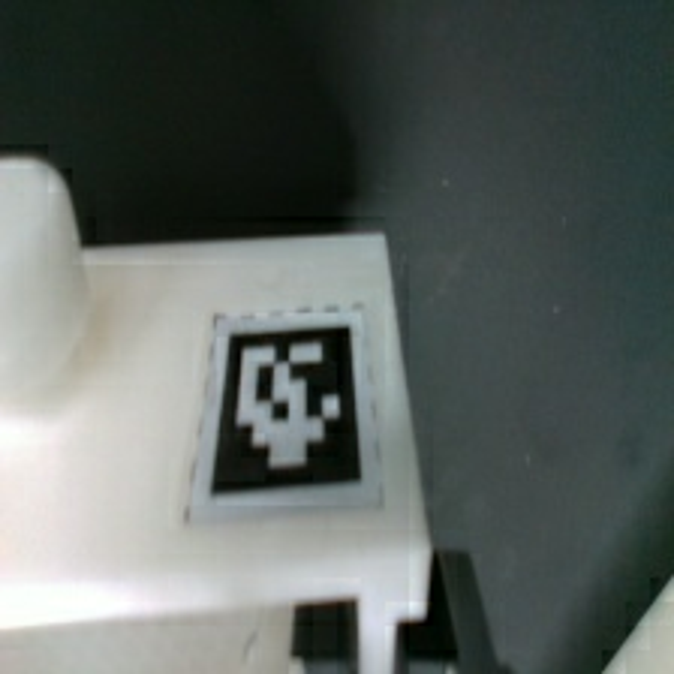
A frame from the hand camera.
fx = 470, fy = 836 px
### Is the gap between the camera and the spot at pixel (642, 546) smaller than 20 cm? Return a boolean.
true

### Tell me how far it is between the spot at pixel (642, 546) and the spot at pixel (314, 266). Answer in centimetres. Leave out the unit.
12.6

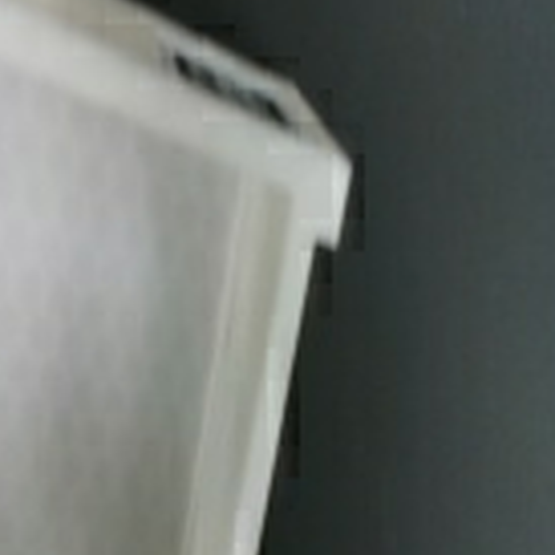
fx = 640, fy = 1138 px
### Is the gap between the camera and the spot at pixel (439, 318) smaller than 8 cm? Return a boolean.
false

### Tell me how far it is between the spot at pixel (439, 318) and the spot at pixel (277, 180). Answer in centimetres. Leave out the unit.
7.5

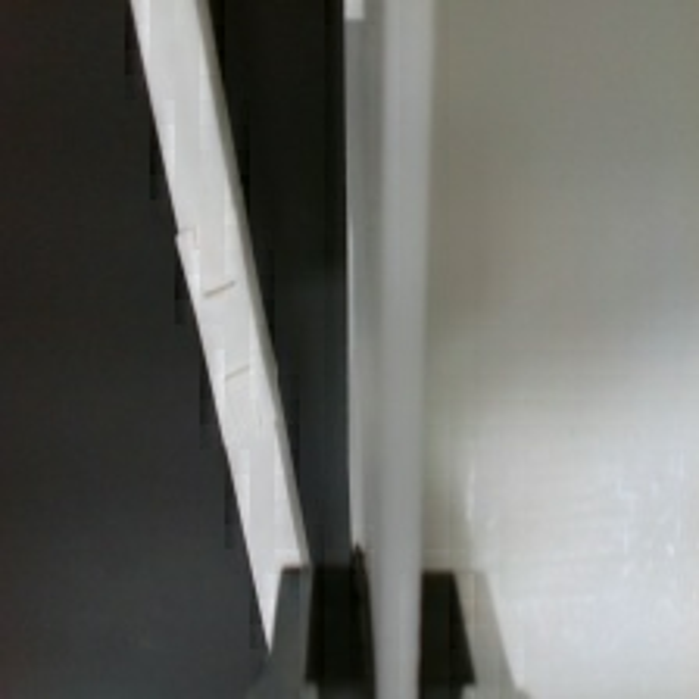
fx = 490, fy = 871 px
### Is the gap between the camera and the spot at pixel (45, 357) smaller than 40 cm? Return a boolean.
true

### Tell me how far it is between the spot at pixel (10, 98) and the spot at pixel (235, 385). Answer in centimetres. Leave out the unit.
10.5

